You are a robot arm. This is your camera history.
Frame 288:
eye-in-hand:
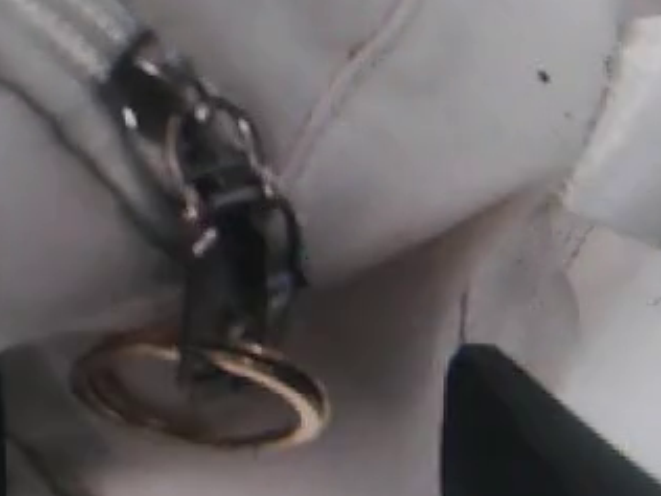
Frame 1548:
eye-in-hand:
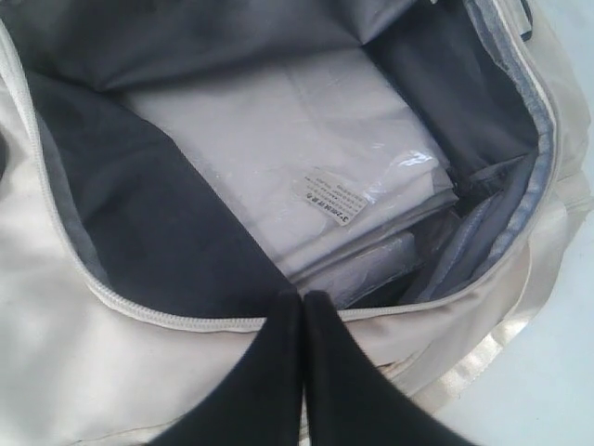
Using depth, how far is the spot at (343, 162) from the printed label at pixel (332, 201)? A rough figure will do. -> ~40 mm
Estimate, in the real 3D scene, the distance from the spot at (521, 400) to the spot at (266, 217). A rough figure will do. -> ~252 mm
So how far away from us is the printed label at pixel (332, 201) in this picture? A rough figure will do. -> ~329 mm
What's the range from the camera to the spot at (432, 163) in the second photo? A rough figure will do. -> ~358 mm
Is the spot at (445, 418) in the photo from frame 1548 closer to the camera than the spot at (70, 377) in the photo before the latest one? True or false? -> False
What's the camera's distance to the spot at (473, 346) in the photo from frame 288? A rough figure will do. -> ~119 mm
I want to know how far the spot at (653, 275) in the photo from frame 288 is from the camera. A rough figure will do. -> ~309 mm
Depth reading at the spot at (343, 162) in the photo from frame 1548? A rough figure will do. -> ~353 mm
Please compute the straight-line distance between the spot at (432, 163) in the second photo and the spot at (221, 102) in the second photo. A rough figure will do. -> ~172 mm
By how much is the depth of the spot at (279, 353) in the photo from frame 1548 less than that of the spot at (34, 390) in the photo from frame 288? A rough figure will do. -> 29 mm
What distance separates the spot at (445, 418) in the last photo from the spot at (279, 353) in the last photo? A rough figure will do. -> ~324 mm
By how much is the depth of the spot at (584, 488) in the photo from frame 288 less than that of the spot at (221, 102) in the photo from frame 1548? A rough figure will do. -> 272 mm
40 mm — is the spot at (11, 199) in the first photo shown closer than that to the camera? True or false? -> False
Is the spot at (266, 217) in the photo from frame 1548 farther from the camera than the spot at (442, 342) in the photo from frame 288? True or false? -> True
